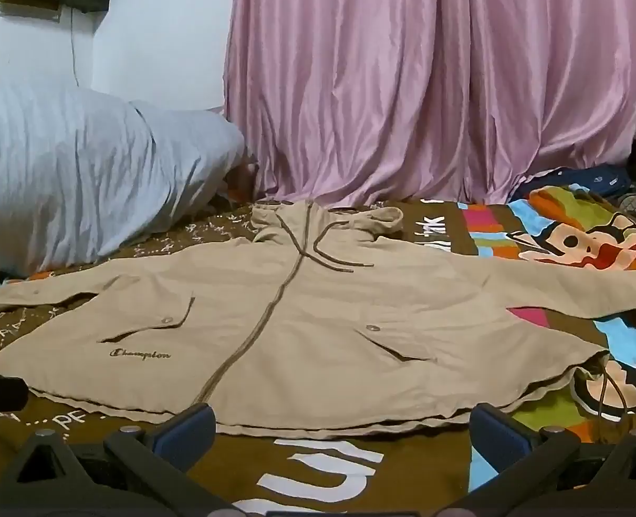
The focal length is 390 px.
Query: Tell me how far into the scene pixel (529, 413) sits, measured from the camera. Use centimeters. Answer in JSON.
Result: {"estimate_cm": 23.4}
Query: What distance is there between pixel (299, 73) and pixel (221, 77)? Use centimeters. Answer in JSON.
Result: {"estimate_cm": 38.3}
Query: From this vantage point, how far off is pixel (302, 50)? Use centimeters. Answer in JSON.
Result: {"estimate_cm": 131.0}
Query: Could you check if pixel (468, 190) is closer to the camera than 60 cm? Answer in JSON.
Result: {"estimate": false}
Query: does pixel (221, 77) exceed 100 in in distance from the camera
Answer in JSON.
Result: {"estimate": false}
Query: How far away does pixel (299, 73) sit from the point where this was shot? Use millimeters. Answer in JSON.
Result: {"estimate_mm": 1329}
